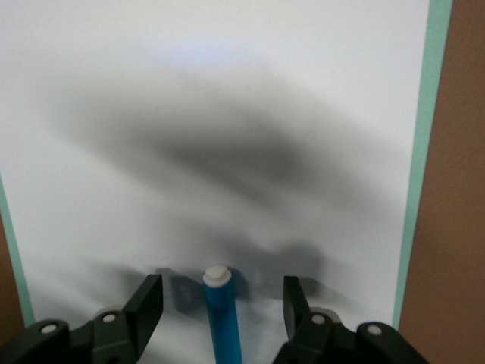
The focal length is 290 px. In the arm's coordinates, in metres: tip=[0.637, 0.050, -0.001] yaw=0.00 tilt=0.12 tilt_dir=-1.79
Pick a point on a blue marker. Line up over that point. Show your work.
Blue marker: at (223, 319)
Going straight down, the gripper lands at: (225, 290)
Error right in the picture ≈ 0.000 m
Error up in the picture ≈ -0.010 m
Picture right, in the arm's axes = (cos(yaw), sin(yaw)) = (cos(0.00), sin(0.00)) = (1.000, 0.000)
Picture up, in the arm's axes = (-sin(yaw), cos(yaw)) = (0.000, 1.000)
Move = error right × picture right + error up × picture up = 0.000 × (1.000, 0.000) + (-0.010) × (0.000, 1.000) = (0.000, -0.010) m
Target = tip + move = (0.637, 0.050) + (0.000, -0.010) = (0.637, 0.040) m
Distance to move = √(0.000² + (-0.010)²) = 0.010 m
Lined up before moving (within 0.02 m)? 0.010 < 0.02, so yes
